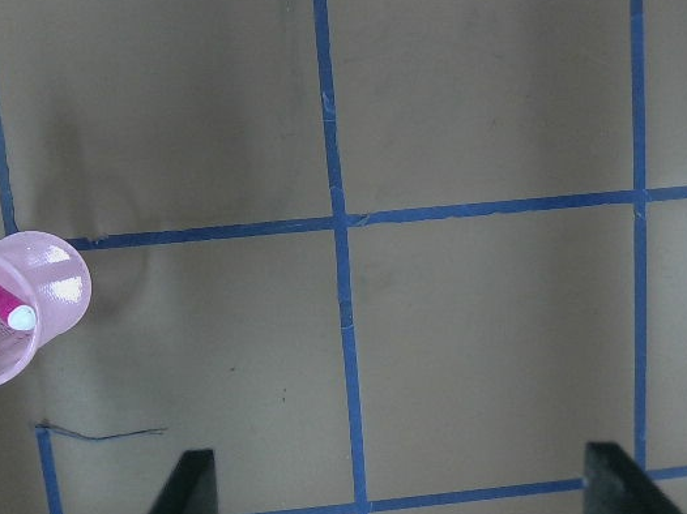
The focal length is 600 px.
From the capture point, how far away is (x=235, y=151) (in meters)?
0.454

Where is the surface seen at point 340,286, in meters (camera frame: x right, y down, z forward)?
(-0.003, 0.023, 0.476)

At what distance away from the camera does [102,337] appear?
475mm

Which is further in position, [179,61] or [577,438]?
[577,438]

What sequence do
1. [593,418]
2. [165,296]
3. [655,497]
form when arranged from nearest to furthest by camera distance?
[655,497], [165,296], [593,418]

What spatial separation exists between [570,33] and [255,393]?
37.1 centimetres

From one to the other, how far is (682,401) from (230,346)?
0.378 m

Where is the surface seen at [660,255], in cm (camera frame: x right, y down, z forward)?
(25.5, -0.2, 48.1)

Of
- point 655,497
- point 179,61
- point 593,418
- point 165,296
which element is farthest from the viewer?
point 593,418

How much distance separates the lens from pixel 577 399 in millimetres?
500

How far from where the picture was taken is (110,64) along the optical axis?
17.30 inches

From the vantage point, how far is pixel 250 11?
1.433 ft

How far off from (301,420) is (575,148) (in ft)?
1.008

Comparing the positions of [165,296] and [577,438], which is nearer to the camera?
[165,296]

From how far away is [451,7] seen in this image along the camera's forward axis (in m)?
0.442

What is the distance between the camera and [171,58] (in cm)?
44.0

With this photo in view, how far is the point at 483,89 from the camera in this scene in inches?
17.84

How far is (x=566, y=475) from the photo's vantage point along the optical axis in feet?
1.680

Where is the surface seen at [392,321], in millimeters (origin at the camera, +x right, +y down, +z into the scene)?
(39, 51, 483)

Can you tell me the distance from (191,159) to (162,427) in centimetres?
21.4

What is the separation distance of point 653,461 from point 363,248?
1.017 feet

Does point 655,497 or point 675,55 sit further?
point 675,55

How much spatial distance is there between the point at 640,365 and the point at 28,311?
460 millimetres
